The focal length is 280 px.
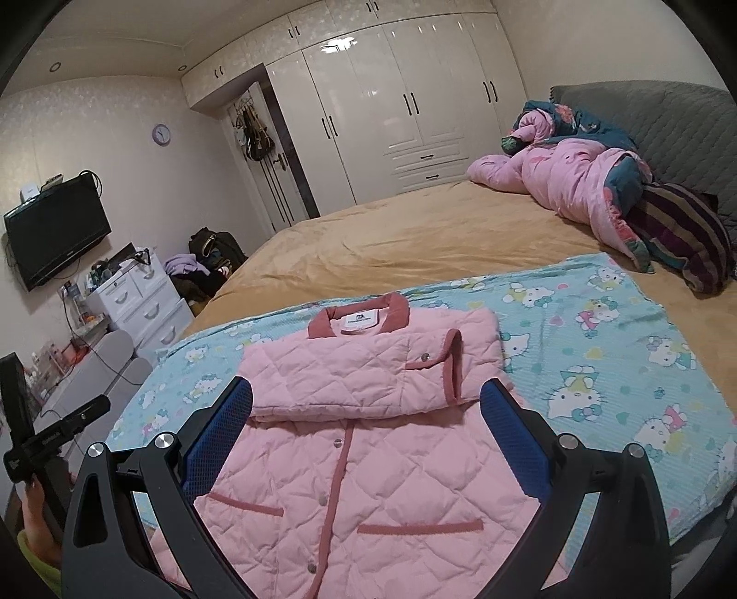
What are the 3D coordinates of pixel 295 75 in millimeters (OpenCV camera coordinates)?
(-679, -2187, 1990)

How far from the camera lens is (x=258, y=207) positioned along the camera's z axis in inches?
131.50

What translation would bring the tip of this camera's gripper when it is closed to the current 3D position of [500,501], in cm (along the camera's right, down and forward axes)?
(14.7, 18.1, 10.1)

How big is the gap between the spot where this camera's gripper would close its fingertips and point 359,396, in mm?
290

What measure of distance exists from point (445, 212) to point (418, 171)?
1507 mm

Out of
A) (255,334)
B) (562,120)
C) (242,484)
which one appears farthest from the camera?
(562,120)

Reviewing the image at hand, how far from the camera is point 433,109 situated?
211.8 cm

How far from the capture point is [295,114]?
7.309 feet

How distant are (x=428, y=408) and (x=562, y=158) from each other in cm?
94.1

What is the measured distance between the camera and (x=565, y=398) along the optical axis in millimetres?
334

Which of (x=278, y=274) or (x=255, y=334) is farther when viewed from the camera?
(x=278, y=274)

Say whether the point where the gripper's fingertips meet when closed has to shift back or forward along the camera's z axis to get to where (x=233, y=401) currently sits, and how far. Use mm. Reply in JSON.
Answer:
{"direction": "back", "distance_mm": 32}

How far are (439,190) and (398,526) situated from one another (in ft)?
5.548

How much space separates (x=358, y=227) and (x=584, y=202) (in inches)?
40.94

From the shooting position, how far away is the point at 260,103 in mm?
2330

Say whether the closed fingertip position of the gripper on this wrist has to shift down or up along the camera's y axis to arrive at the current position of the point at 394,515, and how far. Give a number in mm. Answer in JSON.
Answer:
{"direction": "down", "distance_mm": 210}

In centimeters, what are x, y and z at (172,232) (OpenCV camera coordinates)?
(-170.2, -62.8, 201.1)

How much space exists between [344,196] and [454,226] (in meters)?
1.897

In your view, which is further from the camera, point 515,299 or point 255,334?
point 255,334

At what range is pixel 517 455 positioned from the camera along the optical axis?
0.245 ft

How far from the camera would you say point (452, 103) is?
2053mm

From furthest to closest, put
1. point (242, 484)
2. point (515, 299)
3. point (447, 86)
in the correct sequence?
1. point (447, 86)
2. point (515, 299)
3. point (242, 484)

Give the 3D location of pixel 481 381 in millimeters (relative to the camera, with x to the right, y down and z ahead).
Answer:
(168, 113, 380)

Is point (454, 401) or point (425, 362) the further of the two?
point (425, 362)

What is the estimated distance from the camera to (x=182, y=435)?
70 mm

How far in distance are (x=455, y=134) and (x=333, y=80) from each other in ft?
4.137

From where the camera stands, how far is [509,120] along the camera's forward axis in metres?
2.050
